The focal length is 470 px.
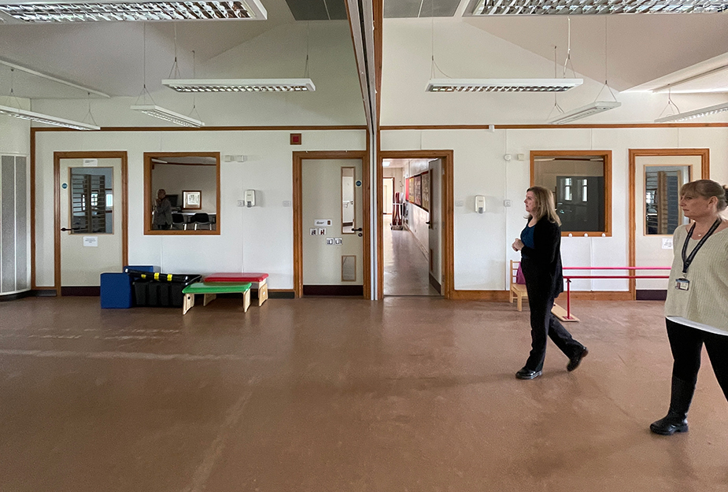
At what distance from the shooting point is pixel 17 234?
24.4ft

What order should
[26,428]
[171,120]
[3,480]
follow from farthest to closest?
[171,120]
[26,428]
[3,480]

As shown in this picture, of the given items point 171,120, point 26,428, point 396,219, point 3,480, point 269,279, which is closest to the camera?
point 3,480

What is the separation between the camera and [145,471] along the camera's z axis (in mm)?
2508

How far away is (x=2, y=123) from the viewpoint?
283 inches

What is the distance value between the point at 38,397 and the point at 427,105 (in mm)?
5994

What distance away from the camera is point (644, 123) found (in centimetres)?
714

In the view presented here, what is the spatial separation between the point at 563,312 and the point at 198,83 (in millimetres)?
5182

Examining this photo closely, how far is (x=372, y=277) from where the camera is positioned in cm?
737

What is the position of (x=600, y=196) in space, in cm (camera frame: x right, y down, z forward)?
(366, -77, 734)

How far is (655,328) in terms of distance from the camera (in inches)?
217

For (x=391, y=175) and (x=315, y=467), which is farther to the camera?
(x=391, y=175)

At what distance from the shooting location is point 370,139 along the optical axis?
7277 mm

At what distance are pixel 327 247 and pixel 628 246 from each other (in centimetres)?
466

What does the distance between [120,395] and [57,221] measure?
5373 millimetres

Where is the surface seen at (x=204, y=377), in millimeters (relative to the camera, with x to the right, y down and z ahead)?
(-1332, 1096, 3947)

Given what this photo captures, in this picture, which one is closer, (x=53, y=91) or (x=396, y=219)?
(x=53, y=91)

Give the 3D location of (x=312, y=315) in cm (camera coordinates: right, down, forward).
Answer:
(-69, 92, 630)

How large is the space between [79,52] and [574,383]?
640cm

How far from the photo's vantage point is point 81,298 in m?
7.52

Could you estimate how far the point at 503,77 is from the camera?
7.02 metres

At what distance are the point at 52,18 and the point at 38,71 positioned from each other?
3.45 m

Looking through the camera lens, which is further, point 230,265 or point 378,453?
point 230,265
